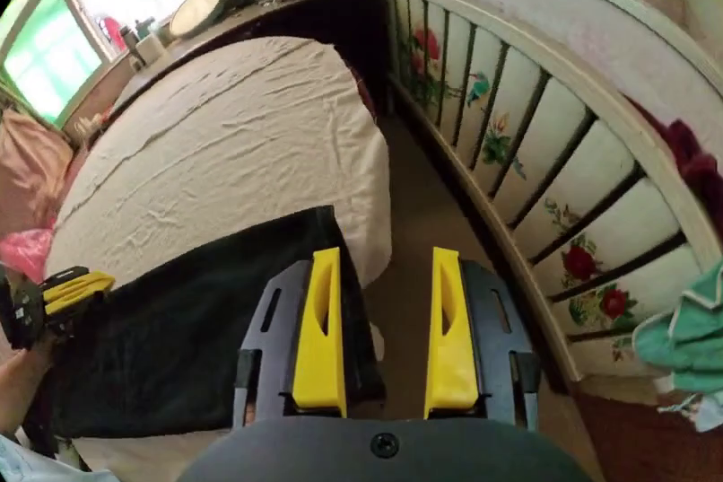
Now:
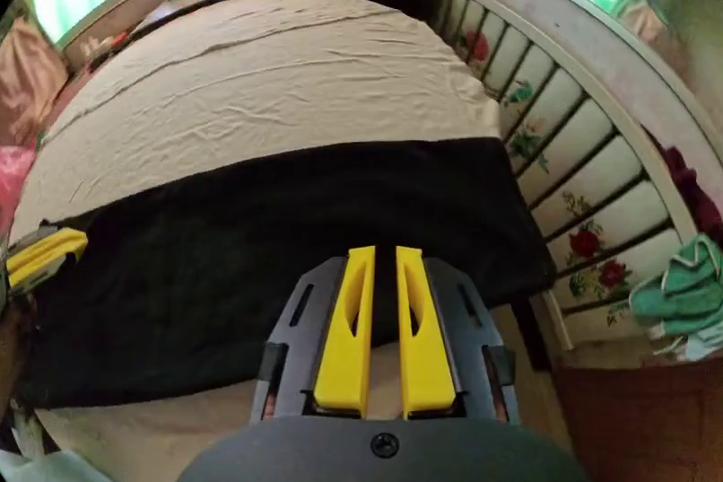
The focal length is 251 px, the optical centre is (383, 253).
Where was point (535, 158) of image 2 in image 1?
[510, 163]
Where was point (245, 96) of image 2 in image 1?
[159, 199]
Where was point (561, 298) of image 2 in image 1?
[563, 323]
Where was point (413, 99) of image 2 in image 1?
[282, 166]
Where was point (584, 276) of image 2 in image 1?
[583, 301]
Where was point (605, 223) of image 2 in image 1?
[599, 238]
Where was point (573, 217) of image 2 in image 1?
[562, 232]
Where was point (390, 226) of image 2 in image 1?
[228, 334]
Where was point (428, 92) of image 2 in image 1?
[301, 150]
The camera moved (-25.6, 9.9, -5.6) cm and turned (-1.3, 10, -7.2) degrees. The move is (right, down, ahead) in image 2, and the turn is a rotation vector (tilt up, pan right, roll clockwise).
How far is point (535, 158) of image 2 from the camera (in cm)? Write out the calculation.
Match in image 1: (510, 163)
Lens distortion: too large to triangulate
Depth ≈ 75.8 cm
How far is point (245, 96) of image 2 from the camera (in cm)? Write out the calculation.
Match in image 1: (159, 199)
Lens distortion: too large to triangulate
Depth ≈ 35.8 cm
